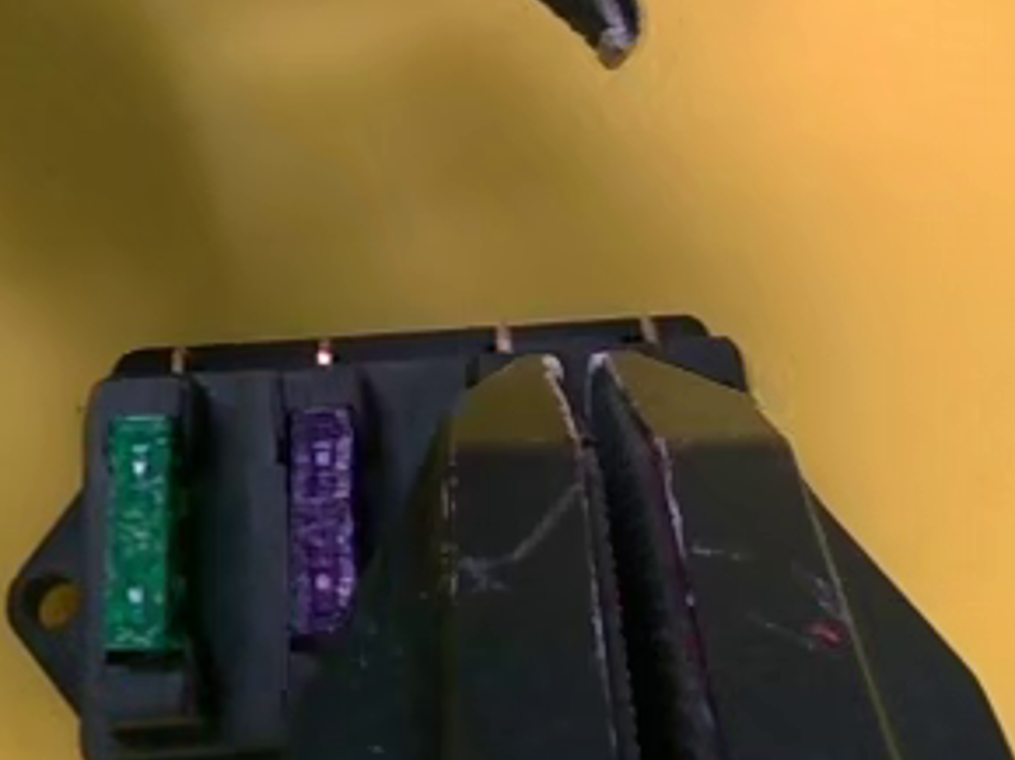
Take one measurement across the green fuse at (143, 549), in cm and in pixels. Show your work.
Physical span ≈ 2.1 cm
Endpoints: (140, 654), (147, 419)
Apparent span = sqrt((147 - 140)^2 + (654 - 419)^2) = 235 px
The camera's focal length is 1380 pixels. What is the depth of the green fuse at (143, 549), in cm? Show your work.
Distance from the camera = focal length * physical span / apparent span = 1380 * 2.1 / 235 = 12.3 cm
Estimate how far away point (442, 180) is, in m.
0.16
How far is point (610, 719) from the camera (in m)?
0.06
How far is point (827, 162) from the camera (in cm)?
16.2
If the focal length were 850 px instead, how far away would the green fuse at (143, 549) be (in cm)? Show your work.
Distance from the camera = focal length * physical span / apparent span = 850 * 2.1 / 235 = 7.6 cm
